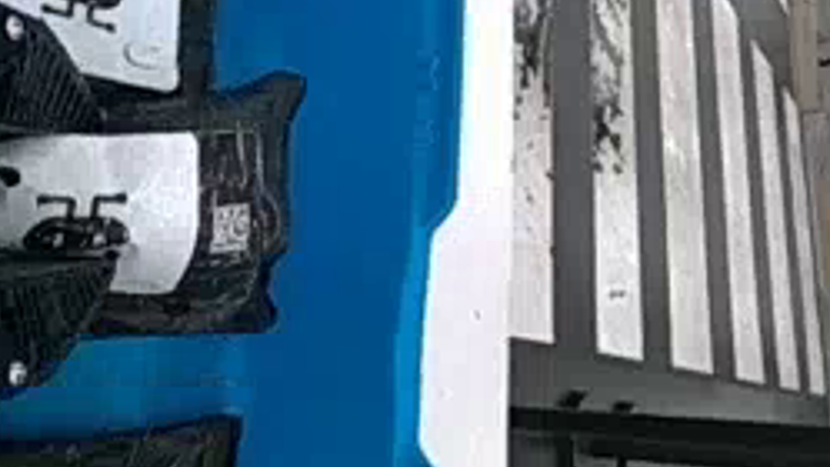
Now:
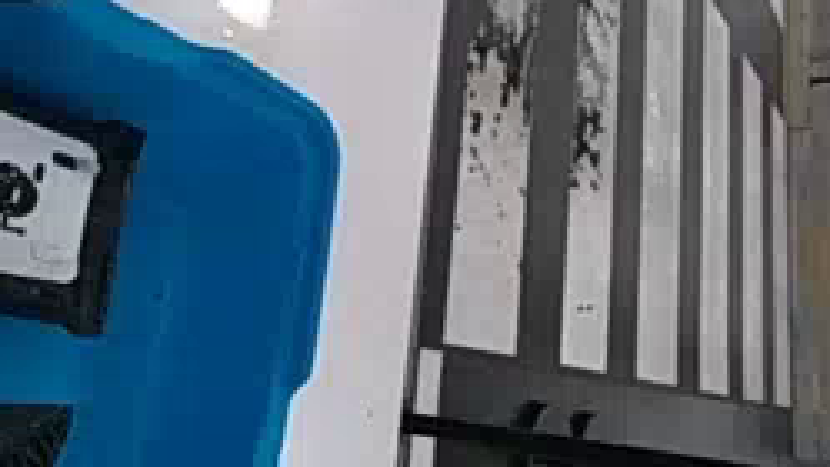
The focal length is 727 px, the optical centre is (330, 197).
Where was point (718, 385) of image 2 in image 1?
[753, 372]
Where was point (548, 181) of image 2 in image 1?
[572, 165]
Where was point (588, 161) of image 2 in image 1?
[609, 144]
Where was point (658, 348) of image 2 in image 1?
[692, 335]
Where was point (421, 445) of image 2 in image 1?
hidden
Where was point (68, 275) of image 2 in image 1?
[168, 83]
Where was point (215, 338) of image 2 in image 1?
[332, 176]
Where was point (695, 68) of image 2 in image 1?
[706, 51]
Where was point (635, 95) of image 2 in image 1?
[650, 78]
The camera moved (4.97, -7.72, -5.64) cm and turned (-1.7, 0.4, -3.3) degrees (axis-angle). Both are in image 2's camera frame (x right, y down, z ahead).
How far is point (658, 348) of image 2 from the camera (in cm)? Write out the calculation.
In image 1: (692, 335)
Lens distortion: small
With the camera's turn undone = (692, 335) rotated by (1.7, -0.4, 3.3) degrees = (676, 333)
Disparity in x = 676 - 658 = 18 px
Pixels from centre = 676 - 330 = 346 px
Depth = (focal length × move right - pixels from centre × move ahead) / disparity = (727 × 4.97 - 346 × (-5.64)) / 18 = (3613.19 - (-1951.44)) / 18 = 5564.63 / 18 = 309.1 cm
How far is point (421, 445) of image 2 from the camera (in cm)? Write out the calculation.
In image 1: hidden, so can't triangulate
Depth by eye ≈ 177.5 cm
